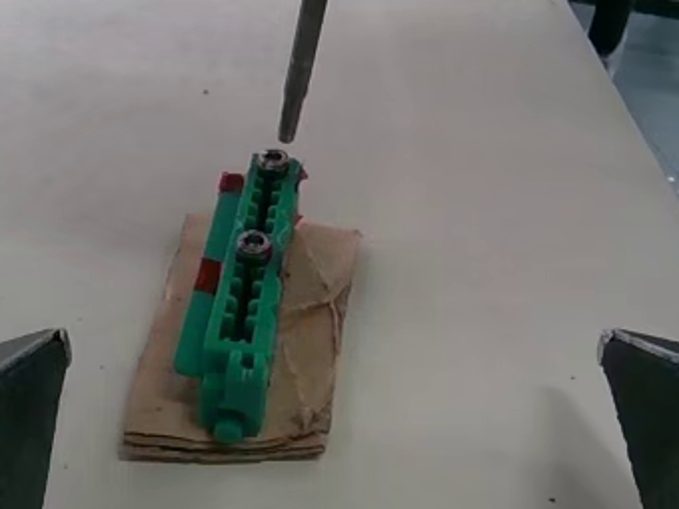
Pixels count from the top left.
How far away from the viewer does the surface at 64,80 sit (mm)?
175 mm.
So how far away from us is the surface at 642,150 in this picture (mm)?
174 mm.
Depth estimate for the surface at 172,254, please. [mm]
134 mm.
